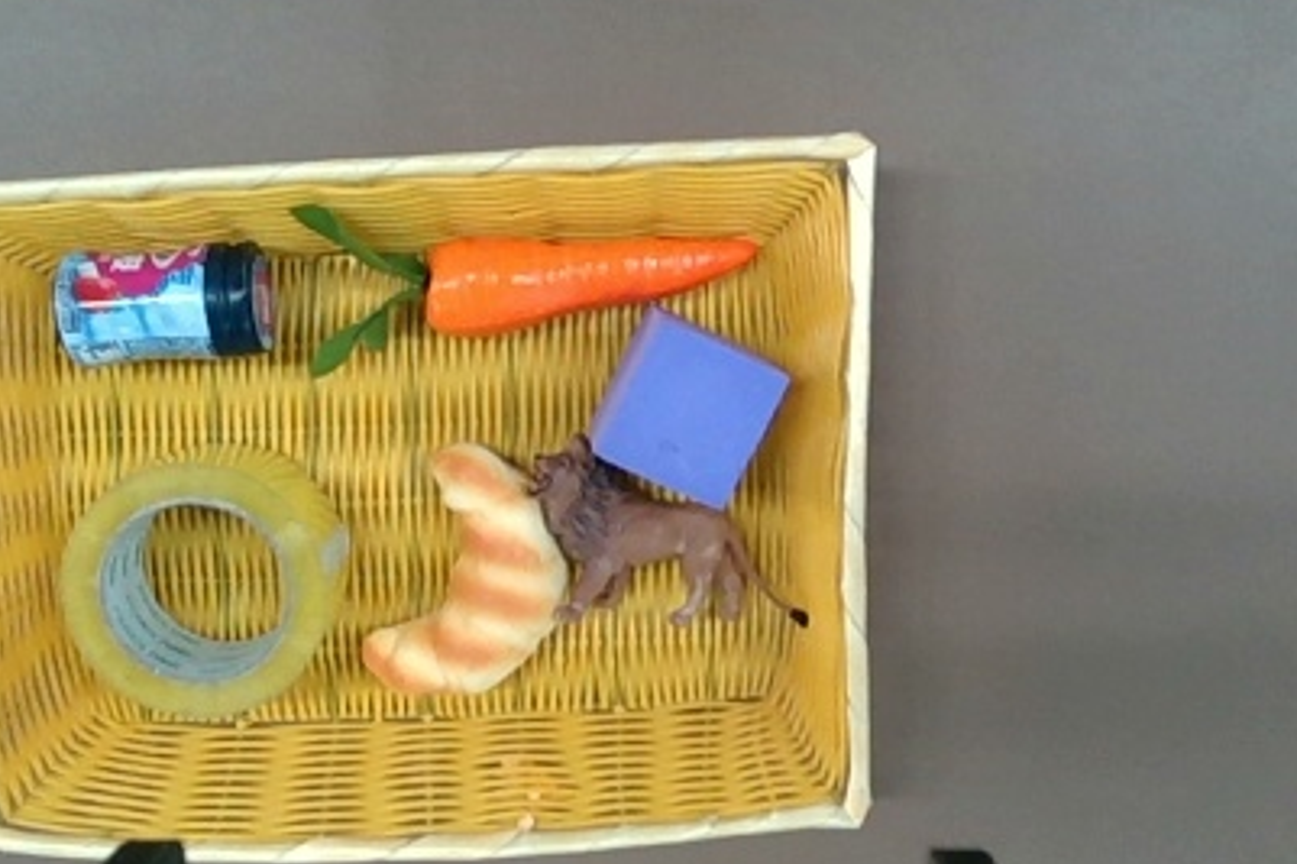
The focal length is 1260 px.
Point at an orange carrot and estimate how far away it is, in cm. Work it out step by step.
Pixel: (490, 286)
Edge pixels: (428, 284), (703, 284)
Apparent span = 703 - 428 = 275 px
Physical span ~ 11.8 cm
Distance from the camera = focal length * physical span / apparent span = 1260 * 11.8 / 275 = 54.1 cm
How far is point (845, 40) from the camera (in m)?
0.543
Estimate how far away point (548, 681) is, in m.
0.581
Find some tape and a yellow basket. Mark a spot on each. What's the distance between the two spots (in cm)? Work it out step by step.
Tape: pixel (173, 668), depth ~ 53.9 cm
Yellow basket: pixel (638, 726), depth ~ 57.9 cm
Offset in the image plane ~ 20.4 cm
Depth offset = 57.9 - 53.9 = 4.0 cm
Total distance = sqrt(offset in the image plane**2 + depth offset**2) = sqrt(20.4**2 + 4.0**2) = 20.8 cm
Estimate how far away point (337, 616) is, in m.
0.577
